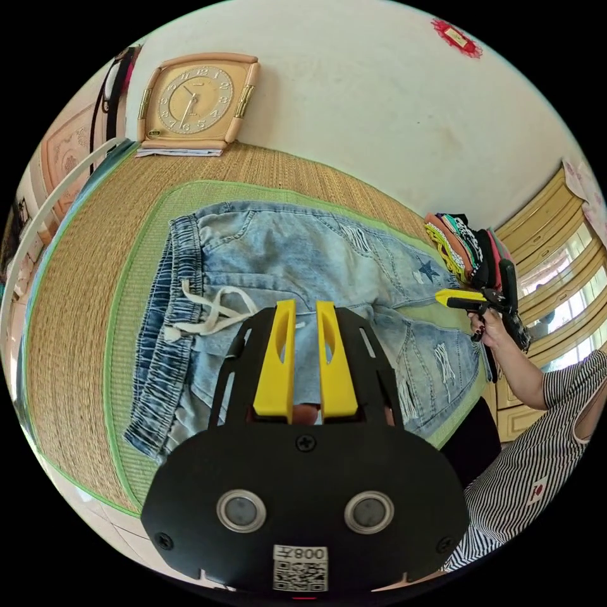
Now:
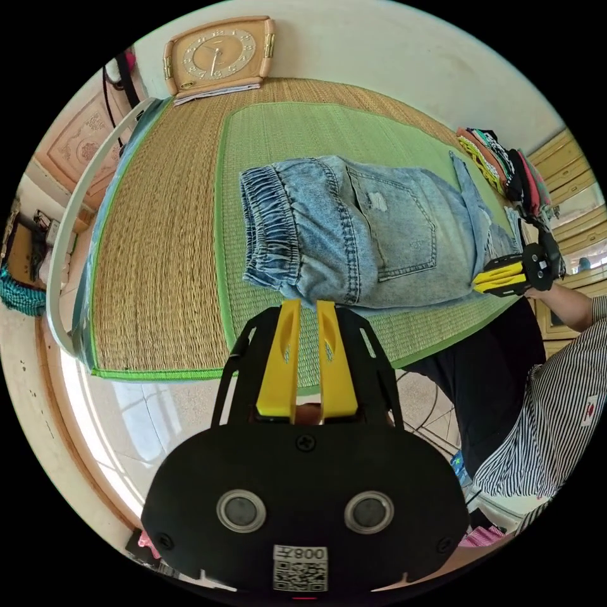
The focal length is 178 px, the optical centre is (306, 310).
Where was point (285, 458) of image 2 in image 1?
on the gripper
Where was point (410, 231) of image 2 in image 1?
hidden
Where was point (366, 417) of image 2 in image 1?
on the gripper
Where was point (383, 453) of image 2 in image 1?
on the gripper
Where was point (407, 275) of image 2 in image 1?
hidden
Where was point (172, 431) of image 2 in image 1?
out of view
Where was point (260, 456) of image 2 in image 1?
on the gripper
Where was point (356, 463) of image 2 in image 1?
on the gripper
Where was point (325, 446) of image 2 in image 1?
on the gripper
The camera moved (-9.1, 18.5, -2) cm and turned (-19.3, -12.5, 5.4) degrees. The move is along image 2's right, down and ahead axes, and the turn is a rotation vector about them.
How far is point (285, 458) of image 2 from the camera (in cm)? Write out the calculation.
In image 1: it moves with the camera, so can't triangulate
Depth ≈ 4.3 cm
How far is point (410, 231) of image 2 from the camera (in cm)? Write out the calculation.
In image 1: hidden, so can't triangulate
Depth ≈ 27.3 cm
